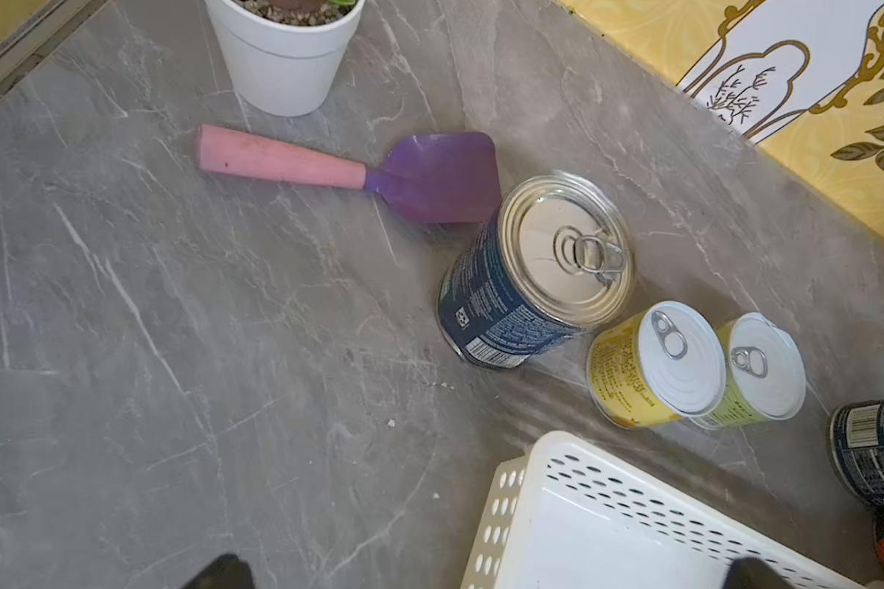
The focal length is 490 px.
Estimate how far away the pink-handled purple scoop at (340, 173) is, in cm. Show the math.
Real size ≈ 19.5 cm
Edge pixels: (205, 170), (498, 178)
Size in pixels = sqrt((498 - 205)^2 + (178 - 170)^2) = 293 px
Distance = focal length * real size / size in pixels = 490 * 19.5 / 293 = 32.6 cm
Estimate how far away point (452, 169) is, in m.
0.367
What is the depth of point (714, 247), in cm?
47.8
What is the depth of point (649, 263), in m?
0.439
